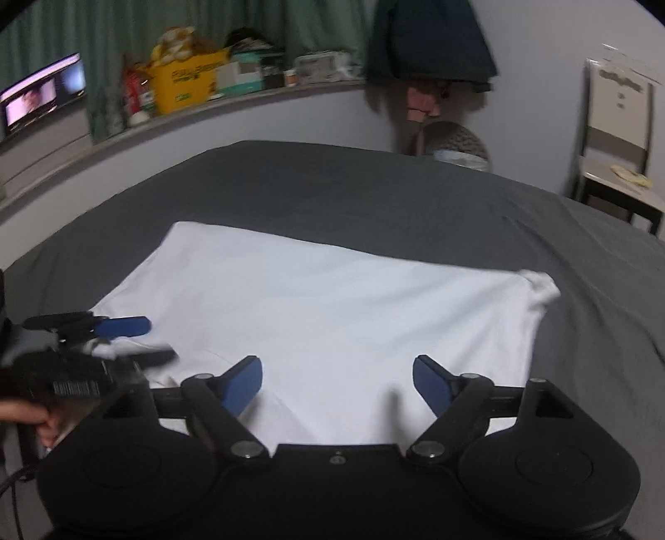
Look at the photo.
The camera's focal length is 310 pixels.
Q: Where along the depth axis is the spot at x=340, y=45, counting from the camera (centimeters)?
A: 108.3
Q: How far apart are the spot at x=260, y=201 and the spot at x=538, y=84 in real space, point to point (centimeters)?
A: 155.2
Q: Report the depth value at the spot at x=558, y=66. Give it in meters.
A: 0.935
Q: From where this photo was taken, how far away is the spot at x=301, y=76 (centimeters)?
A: 121.5
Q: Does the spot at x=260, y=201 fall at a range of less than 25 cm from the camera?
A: No.
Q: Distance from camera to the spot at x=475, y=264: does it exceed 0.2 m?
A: Yes.
